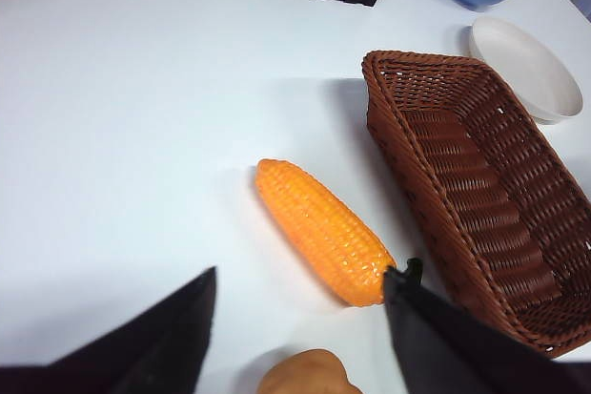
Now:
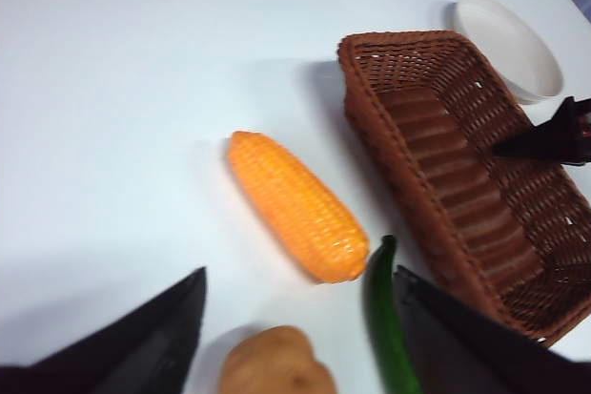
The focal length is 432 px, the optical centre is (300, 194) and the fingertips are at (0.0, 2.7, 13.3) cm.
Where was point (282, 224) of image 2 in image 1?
[310, 249]
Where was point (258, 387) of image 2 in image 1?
out of view
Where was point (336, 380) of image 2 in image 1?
out of view
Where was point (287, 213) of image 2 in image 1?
[315, 237]
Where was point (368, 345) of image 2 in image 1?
[398, 369]
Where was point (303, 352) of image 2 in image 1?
[336, 375]
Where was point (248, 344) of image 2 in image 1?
[281, 368]
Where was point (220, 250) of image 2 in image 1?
[246, 274]
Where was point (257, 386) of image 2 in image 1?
out of view
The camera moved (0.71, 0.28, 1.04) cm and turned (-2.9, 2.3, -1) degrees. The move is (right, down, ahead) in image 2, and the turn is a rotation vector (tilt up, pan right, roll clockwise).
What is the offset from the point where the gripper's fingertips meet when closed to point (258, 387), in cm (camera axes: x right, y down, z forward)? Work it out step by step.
Same point in image 1: out of view, so can't triangulate
Depth by eye ≈ 21.2 cm
Right of the camera = (x − centre x) × depth / focal length = (258 − 300) × 21.2 / 432 = -2.1 cm
Down from the camera = (y − centre y) × depth / focal length = (387 − 194) × 21.2 / 432 = 9.5 cm
Offset = (right, down, depth) − fingertips = (-2.1, 9.5, 21.2) − (0.0, 2.7, 13.3) = (-2.1, 6.8, 7.9) cm
Between the fingers? no
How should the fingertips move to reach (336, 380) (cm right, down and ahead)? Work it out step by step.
Same point in image 1: out of view, so can't triangulate
Depth by eye ≈ 29.3 cm
Right of the camera = (x − centre x) × depth / focal length = (336 − 300) × 29.3 / 432 = 2.4 cm
Down from the camera = (y − centre y) × depth / focal length = (380 − 194) × 29.3 / 432 = 12.6 cm
Offset = (right, down, depth) − fingertips = (2.4, 12.6, 29.3) − (0.0, 2.7, 13.3) = (2.4, 9.9, 16.0) cm
Between the fingers? no
